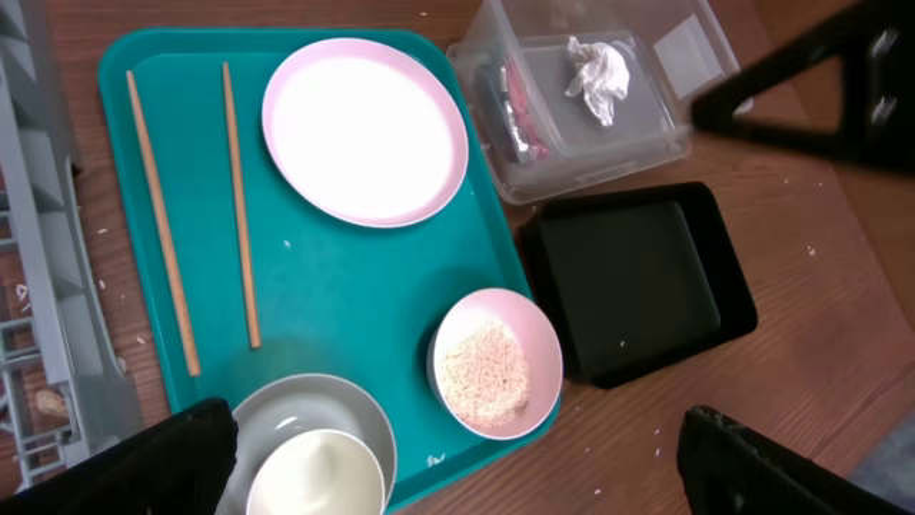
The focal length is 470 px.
Prompt: Tell me the sideways offset of the smaller dish at 493,309 relative to the end effector.
Response: 31 millimeters to the right.

Prompt: Depth to the smaller dish at 493,309, please.
Response: Roughly 417 millimeters.

